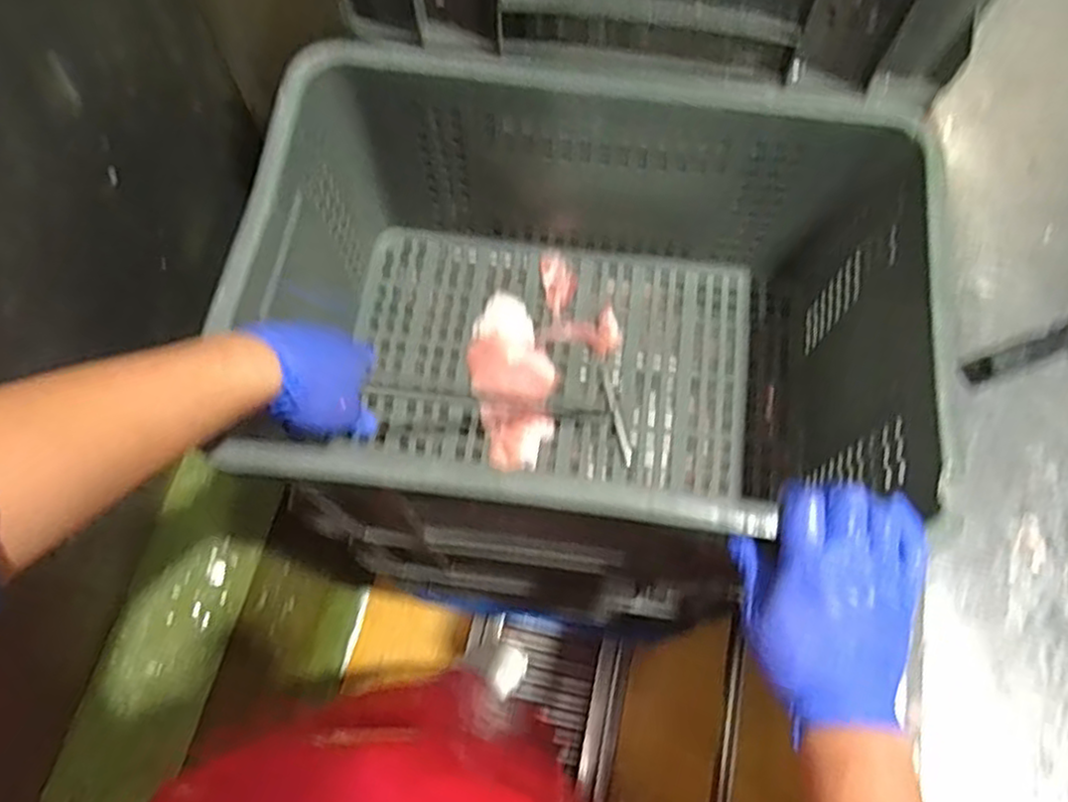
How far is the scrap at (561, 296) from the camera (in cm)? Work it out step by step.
Edges: (543, 254), (608, 357)
Actual size: about 13.1 cm
Size in the image = sqrt((608 - 543)^2 + (357 - 254)^2) = 122 px
Focal length: about 720 px
Depth = focal length * actual size / size in the image = 720 * 13.1 / 122 = 77.3 cm
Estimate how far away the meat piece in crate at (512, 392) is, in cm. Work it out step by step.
Edges: (491, 295), (535, 466)
Actual size: about 18.1 cm
Size in the image = sqrt((535 - 491)^2 + (466 - 295)^2) = 177 px
Depth = focal length * actual size / size in the image = 720 * 18.1 / 177 = 73.6 cm
